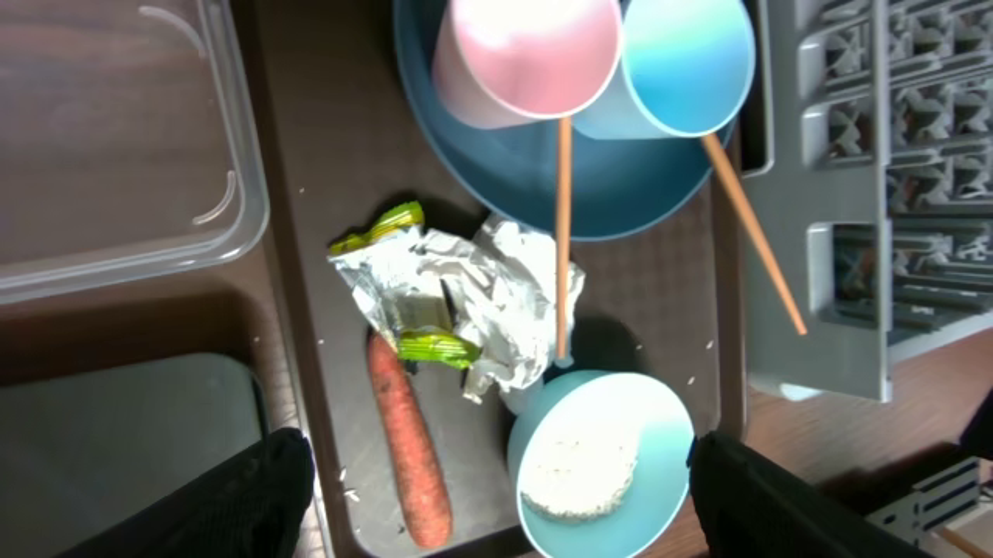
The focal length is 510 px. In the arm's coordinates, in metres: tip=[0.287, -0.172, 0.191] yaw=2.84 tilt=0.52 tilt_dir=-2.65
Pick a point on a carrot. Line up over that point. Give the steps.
Carrot: pixel (425, 504)
Going straight down, the gripper lands at: (369, 315)
Gap right in the image ≈ 0.028 m
Gap up in the image ≈ -0.107 m
Image right, in the arm's axes = (cos(yaw), sin(yaw)) = (cos(2.84), sin(2.84)) = (-0.955, 0.297)
Image up, in the arm's axes = (-sin(yaw), cos(yaw)) = (-0.297, -0.955)
Move = gap right × image right + gap up × image up = 0.028 × (-0.955, 0.297) + (-0.107) × (-0.297, -0.955) = (0.005, 0.111) m
Target = tip + move = (0.287, -0.172) + (0.005, 0.111) = (0.292, -0.061) m
Length of the move = √(0.005² + 0.111²) = 0.111 m
Already lined up (within 0.02 m)? 0.111 ≥ 0.02, so no
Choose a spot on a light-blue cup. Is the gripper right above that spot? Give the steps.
Light-blue cup: pixel (674, 95)
Going straight down, the gripper lands at: (369, 315)
Gap right in the image ≈ 0.154 m
Gap up in the image ≈ 0.117 m
Image right, in the arm's axes = (cos(yaw), sin(yaw)) = (cos(2.84), sin(2.84)) = (-0.955, 0.297)
Image up, in the arm's axes = (-sin(yaw), cos(yaw)) = (-0.297, -0.955)
Move = gap right × image right + gap up × image up = 0.154 × (-0.955, 0.297) + 0.117 × (-0.297, -0.955) = (-0.182, -0.066) m
Target = tip + move = (0.287, -0.172) + (-0.182, -0.066) = (0.105, -0.238) m
Length of the move = √((-0.182)² + (-0.066)²) = 0.194 m
Lined up (within 0.02 m)? 0.194 ≥ 0.02, so no
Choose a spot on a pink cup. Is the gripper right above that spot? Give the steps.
Pink cup: pixel (529, 51)
Going straight down, the gripper lands at: (369, 315)
Gap right in the image ≈ 0.065 m
Gap up in the image ≈ 0.124 m
Image right, in the arm's axes = (cos(yaw), sin(yaw)) = (cos(2.84), sin(2.84)) = (-0.955, 0.297)
Image up, in the arm's axes = (-sin(yaw), cos(yaw)) = (-0.297, -0.955)
Move = gap right × image right + gap up × image up = 0.065 × (-0.955, 0.297) + 0.124 × (-0.297, -0.955) = (-0.099, -0.099) m
Target = tip + move = (0.287, -0.172) + (-0.099, -0.099) = (0.188, -0.271) m
Length of the move = √((-0.099)² + (-0.099)²) = 0.140 m
Lined up (within 0.02 m)? 0.140 ≥ 0.02, so no
